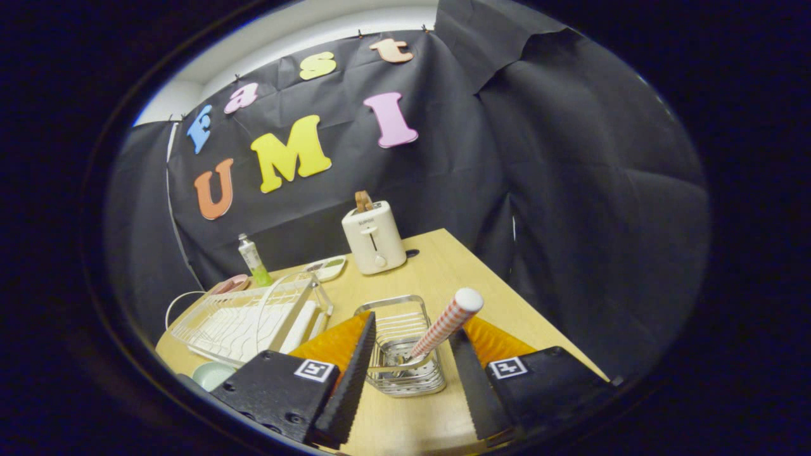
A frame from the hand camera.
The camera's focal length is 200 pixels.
From this photo, how wide is the toaster? -> 120 millimeters
